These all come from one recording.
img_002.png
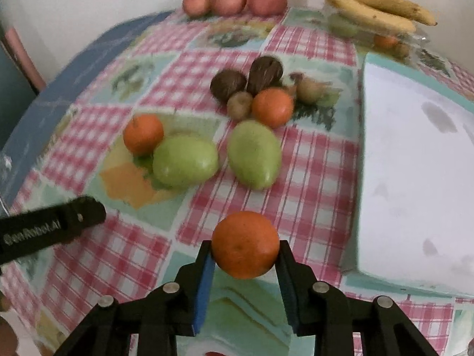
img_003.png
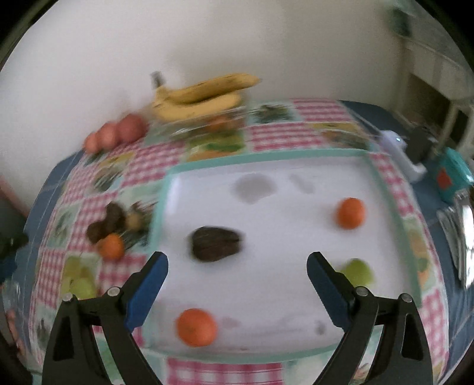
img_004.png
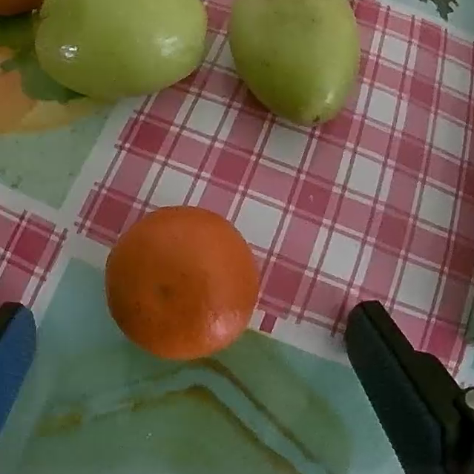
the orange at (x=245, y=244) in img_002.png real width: 1.3in
